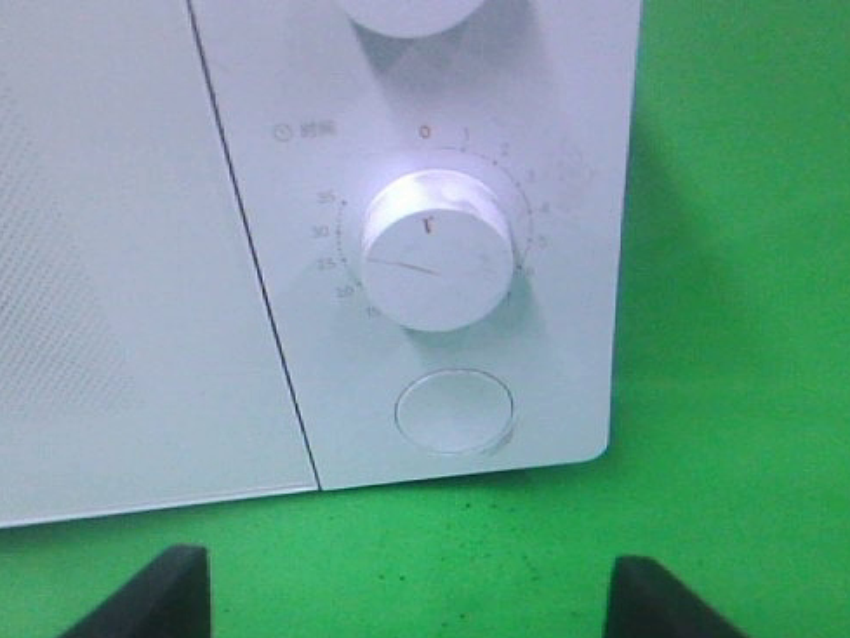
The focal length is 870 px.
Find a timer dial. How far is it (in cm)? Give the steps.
Pixel: (440, 249)
Edge pixels: (437, 169), (437, 332)
Apparent span = 332 - 169 = 163 px
True span ~ 3.9 cm
Depth = focal length * true span / apparent span = 870 * 3.9 / 163 = 20.8 cm
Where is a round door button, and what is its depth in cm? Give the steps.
Pixel: (458, 416)
Edge pixels: (395, 412), (513, 412)
Apparent span = 513 - 395 = 118 px
True span ~ 3.5 cm
Depth = focal length * true span / apparent span = 870 * 3.5 / 118 = 25.8 cm
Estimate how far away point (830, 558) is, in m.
0.260
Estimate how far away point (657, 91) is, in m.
0.503
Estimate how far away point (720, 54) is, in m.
0.534
